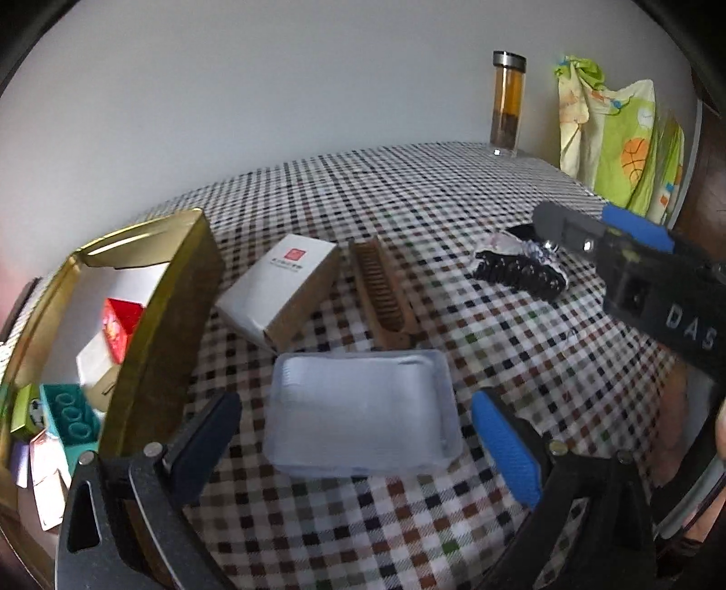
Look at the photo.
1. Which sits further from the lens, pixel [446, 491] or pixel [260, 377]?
Pixel [260, 377]
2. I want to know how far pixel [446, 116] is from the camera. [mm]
Around 399 mm
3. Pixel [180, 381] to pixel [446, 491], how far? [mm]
Around 145 mm
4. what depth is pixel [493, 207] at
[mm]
Around 257 mm
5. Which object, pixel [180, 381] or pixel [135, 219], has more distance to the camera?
Pixel [135, 219]
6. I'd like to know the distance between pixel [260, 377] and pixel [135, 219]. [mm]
Around 384 mm
